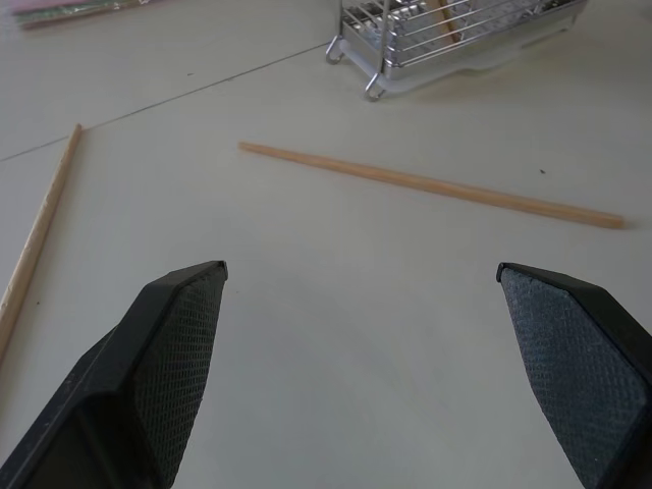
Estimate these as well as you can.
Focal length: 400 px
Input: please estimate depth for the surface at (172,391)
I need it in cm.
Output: 6.9 cm
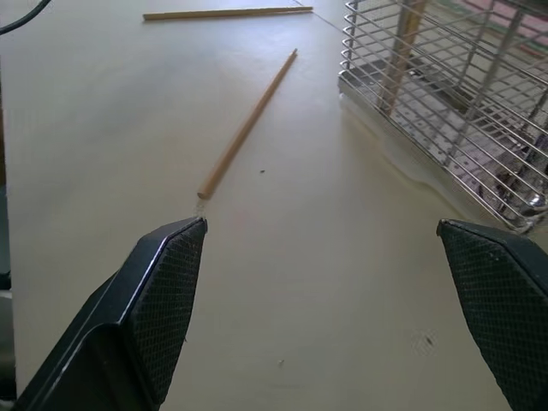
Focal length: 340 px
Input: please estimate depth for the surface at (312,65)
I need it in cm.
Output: 38.0 cm
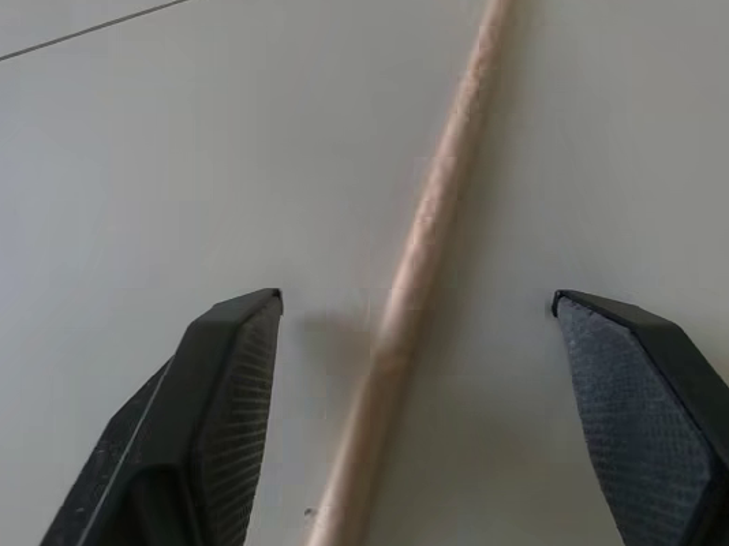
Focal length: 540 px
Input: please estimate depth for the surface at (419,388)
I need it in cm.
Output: 9.8 cm
